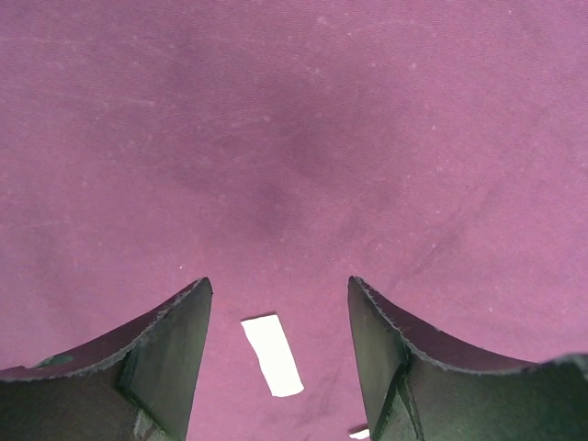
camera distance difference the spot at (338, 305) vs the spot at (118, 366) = 0.151 m
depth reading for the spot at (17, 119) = 0.173 m
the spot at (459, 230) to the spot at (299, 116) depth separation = 0.027 m
